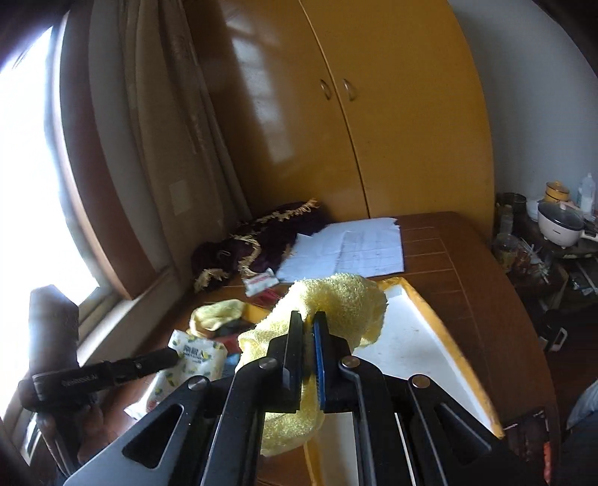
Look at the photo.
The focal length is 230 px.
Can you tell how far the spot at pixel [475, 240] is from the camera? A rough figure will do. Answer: 43 centimeters
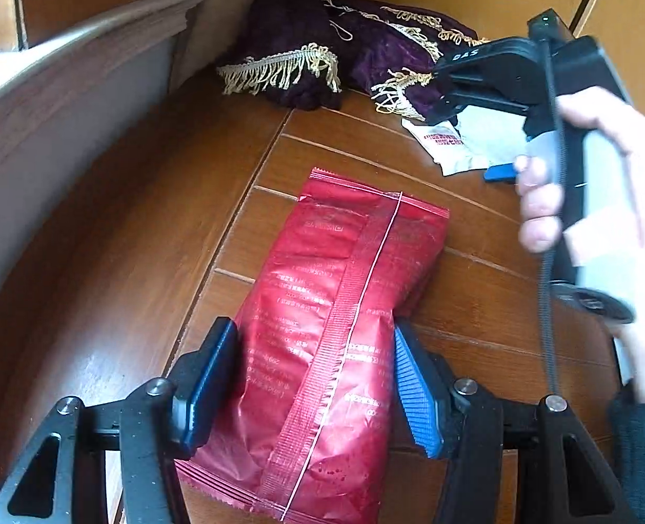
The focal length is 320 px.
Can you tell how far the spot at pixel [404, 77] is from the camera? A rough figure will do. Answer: 28 centimeters
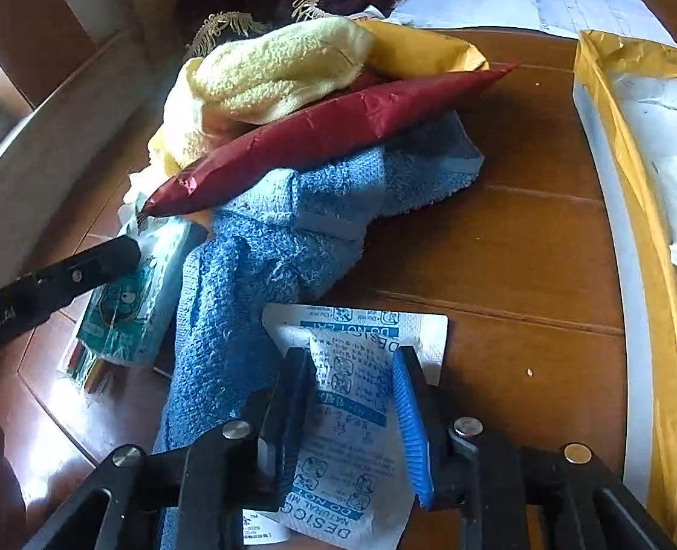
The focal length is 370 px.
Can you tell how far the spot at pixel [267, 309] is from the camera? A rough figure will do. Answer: 13 centimeters
